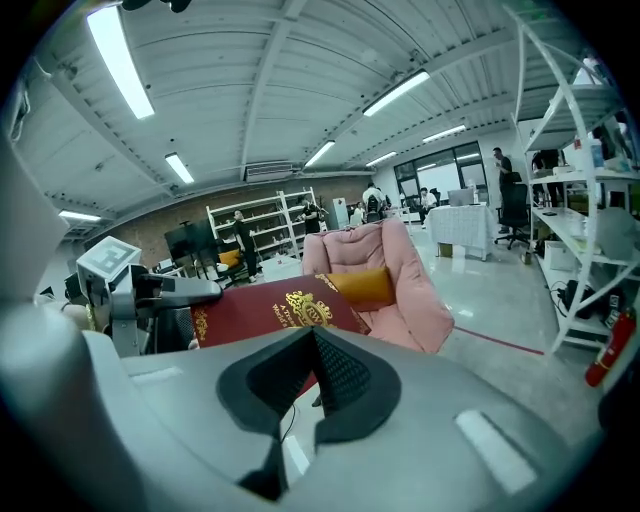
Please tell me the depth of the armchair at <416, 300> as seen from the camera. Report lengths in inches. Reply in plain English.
The depth of the armchair at <416, 300> is 20.4 inches.
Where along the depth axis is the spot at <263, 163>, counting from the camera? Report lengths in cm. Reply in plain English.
The spot at <263, 163> lies at roughly 353.7 centimetres from the camera.
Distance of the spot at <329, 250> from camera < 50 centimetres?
no
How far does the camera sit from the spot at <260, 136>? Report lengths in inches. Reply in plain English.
The spot at <260, 136> sits 97.4 inches from the camera.
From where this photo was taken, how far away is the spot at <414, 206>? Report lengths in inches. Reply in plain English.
The distance from the camera to the spot at <414, 206> is 184.1 inches.
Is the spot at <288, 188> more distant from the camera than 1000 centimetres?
no
